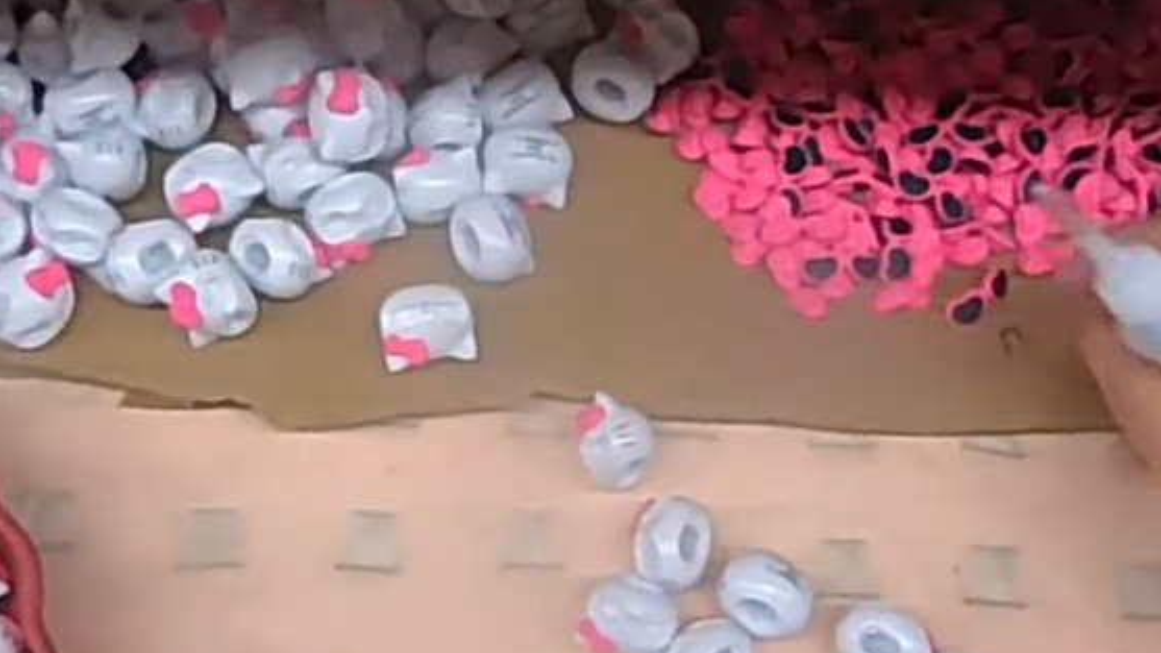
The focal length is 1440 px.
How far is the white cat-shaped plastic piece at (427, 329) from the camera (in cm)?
40.5
